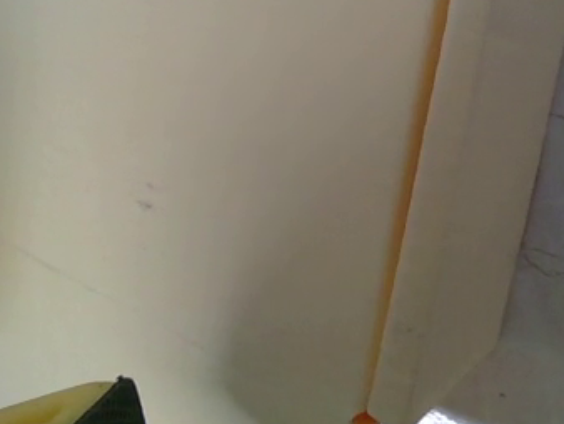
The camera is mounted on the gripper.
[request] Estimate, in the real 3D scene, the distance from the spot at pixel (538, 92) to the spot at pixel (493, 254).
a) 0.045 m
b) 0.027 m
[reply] b
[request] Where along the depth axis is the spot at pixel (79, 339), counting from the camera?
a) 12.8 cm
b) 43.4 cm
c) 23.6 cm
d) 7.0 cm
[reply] a
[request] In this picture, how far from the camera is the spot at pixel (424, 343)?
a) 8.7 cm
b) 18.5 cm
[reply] a
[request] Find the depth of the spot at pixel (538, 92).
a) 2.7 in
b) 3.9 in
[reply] b
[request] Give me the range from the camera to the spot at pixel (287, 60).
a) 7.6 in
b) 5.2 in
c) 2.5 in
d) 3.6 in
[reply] d
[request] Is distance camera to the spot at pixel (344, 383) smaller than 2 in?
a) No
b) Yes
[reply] a
